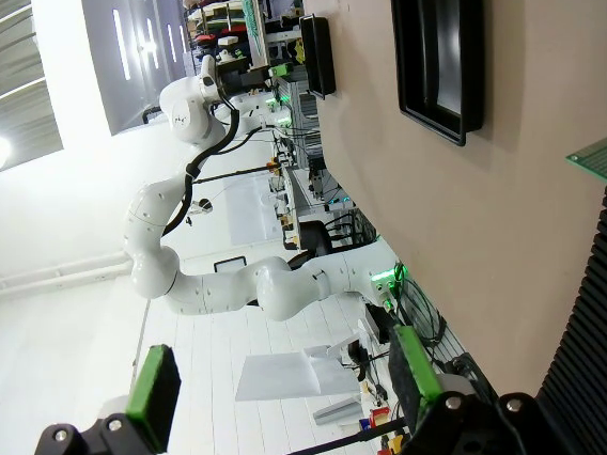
the point at x=61, y=269 depth estimate ... 14.5 ft
the point at x=331, y=365 distance to camera ... 4.2 ft
the point at x=41, y=1 camera range ... 10.1 ft
distance from camera to the point at x=377, y=143 ... 2.0 ft
